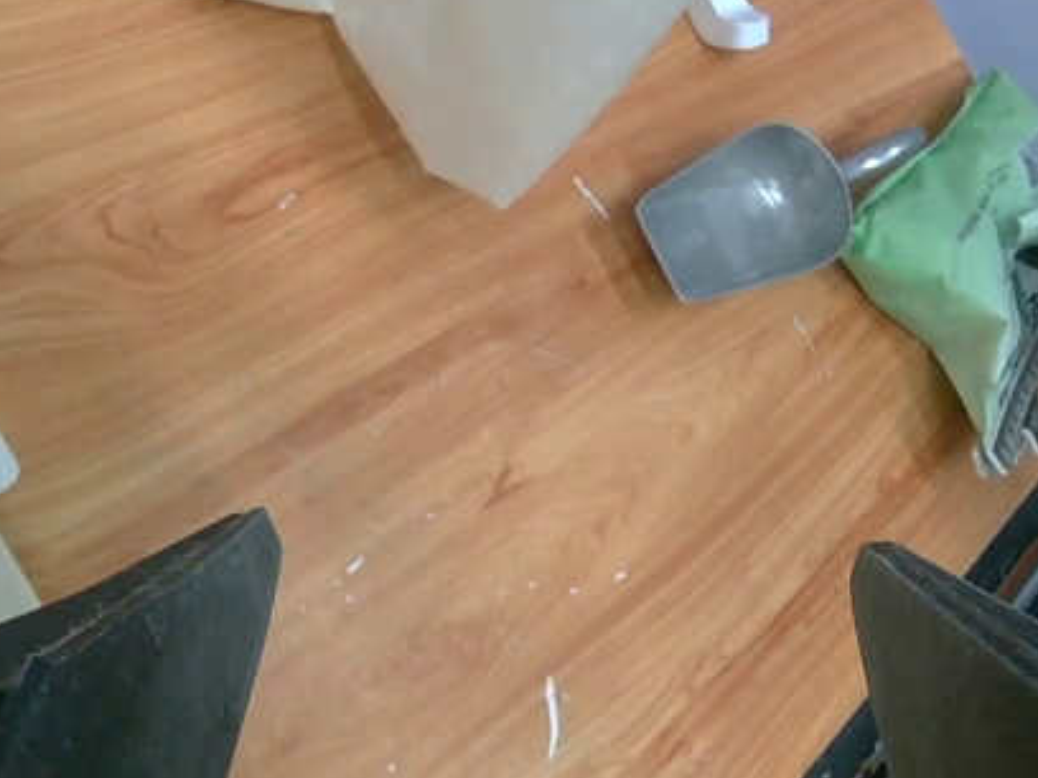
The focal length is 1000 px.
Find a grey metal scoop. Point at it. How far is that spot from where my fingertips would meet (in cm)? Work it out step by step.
Where the fingertips would meet: pixel (560, 544), depth ≈ 14.9 cm
Grey metal scoop: pixel (756, 214), depth ≈ 51.3 cm
Ahead = object depth - fingertip depth = 51.3 - 14.9 = 36.4 cm
Right of the fingertips ≈ 10.0 cm
Down from the fingertips ≈ -12.5 cm
Straight-line distance = √(ahead² + right² + down²) = √(36.4² + 10.0² + (-12.5)²) = 39.8 cm
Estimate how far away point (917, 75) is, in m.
0.68
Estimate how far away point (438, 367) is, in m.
0.43
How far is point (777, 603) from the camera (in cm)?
50.1
